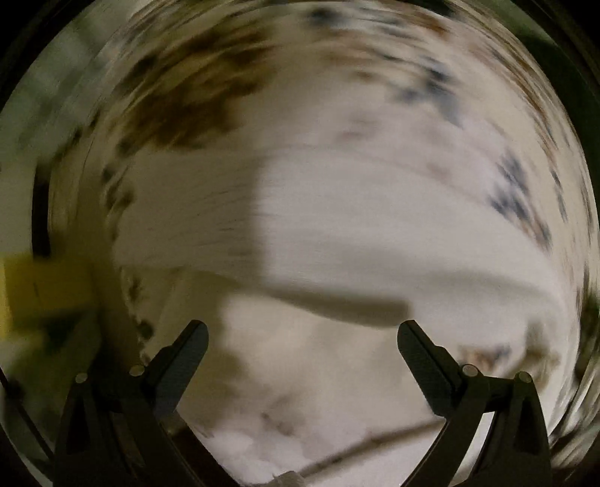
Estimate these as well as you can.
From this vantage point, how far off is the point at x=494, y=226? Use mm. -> 129
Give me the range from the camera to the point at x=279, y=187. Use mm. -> 133
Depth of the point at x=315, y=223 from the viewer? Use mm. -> 131
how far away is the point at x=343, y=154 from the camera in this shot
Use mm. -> 135
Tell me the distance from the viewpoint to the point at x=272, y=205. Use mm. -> 133
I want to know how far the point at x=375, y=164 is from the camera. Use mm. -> 133
